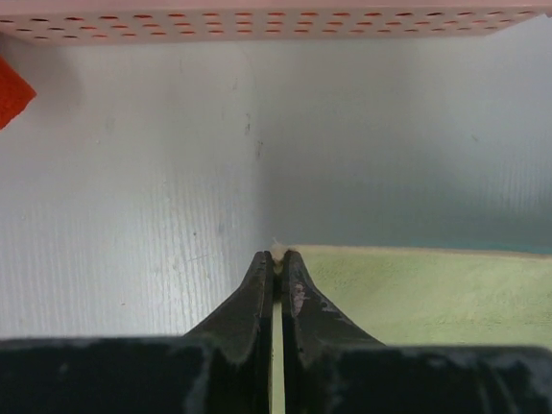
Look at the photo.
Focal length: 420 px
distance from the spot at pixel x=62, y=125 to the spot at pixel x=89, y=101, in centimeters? 2.1
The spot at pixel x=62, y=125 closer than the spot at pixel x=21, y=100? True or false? False
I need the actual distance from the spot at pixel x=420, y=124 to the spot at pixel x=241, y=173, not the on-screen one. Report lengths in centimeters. 11.3
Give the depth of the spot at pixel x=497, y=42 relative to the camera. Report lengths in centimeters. 24.7
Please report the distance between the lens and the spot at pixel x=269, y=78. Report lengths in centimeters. 24.3
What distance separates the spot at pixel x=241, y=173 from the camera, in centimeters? 24.9
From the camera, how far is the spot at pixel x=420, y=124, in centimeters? 25.0
